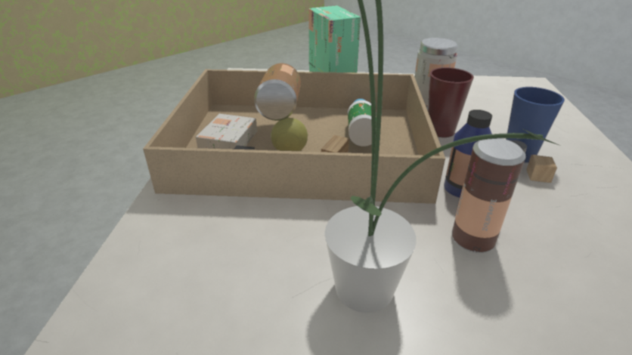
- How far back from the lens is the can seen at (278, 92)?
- Approximately 62.5 cm.
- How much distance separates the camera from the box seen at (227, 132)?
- That's 68.0 cm.
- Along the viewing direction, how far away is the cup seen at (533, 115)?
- 60.9 cm.
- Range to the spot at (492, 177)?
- 43.2 cm or so.
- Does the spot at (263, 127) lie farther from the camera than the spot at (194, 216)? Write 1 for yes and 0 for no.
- 1
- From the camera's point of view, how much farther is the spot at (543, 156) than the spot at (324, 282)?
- The gap is 16.1 cm.
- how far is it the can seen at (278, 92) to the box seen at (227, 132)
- I'd say 11.9 cm.
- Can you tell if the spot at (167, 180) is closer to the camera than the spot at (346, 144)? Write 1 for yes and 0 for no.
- 1
